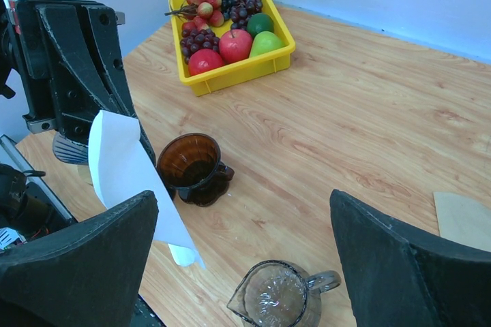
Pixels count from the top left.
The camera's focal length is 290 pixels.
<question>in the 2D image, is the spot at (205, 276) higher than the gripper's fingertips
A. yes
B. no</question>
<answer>B.</answer>
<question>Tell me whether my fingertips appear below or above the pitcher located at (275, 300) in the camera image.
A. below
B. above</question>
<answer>B.</answer>
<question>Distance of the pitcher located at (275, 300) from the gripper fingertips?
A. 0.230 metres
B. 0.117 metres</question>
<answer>A.</answer>
